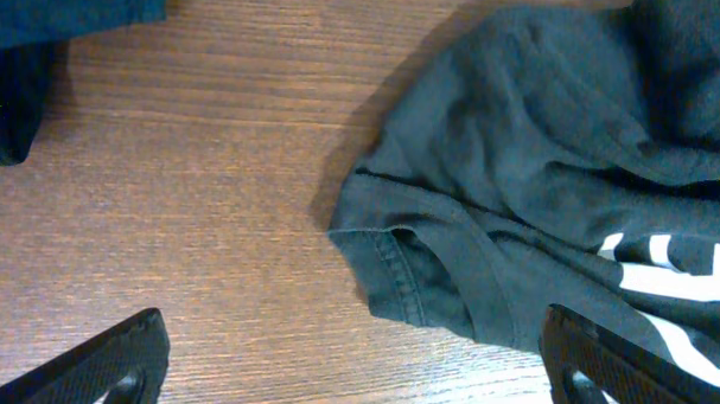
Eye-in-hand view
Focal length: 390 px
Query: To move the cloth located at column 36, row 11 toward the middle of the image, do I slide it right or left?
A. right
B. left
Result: A.
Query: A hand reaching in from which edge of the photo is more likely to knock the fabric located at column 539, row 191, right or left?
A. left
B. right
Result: B.
